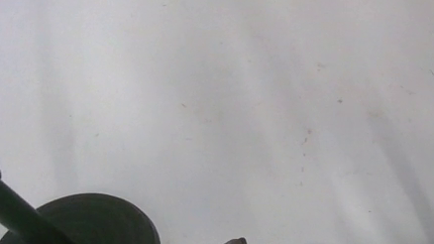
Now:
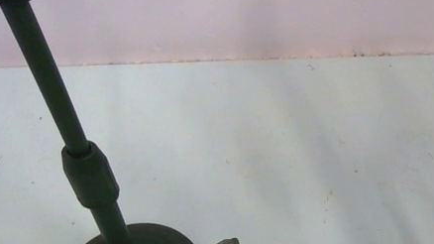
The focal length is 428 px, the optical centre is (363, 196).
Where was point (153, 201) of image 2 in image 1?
[95, 164]
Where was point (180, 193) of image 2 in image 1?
[128, 150]
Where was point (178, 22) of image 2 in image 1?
out of view
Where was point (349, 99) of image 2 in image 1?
[330, 9]
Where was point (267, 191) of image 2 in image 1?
[232, 137]
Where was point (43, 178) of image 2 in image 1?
out of view
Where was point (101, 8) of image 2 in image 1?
out of view
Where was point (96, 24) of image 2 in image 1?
out of view
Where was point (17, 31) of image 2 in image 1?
out of view
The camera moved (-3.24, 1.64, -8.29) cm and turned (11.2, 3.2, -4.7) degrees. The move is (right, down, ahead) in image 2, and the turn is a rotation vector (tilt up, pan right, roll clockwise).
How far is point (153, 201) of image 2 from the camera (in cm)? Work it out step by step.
In image 1: (95, 164)
Lens distortion: small
Without the rotation = (95, 164) rotated by (-11.2, -3.2, 4.7) degrees = (61, 224)
Disparity in x = 61 - 153 = -92 px
Pixels from centre = 61 - 363 = -302 px
Depth = (focal length * move right - pixels from centre * move ahead) / disparity = (428 * (-3.24) - (-302) * (-8.29)) / (-92) = (-1386.72 - 2503.58) / (-92) = -3890.3 / (-92) = 42.3 cm
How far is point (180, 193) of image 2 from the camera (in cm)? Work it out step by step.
In image 1: (128, 150)
Lens distortion: small
Without the rotation = (128, 150) rotated by (-11.2, -3.2, 4.7) degrees = (99, 213)
Disparity in x = 99 - 180 = -81 px
Pixels from centre = 99 - 363 = -264 px
Depth = (focal length * move right - pixels from centre * move ahead) / disparity = (428 * (-3.24) - (-264) * (-8.29)) / (-81) = (-1386.72 - 2188.56) / (-81) = -3575.28 / (-81) = 44.1 cm
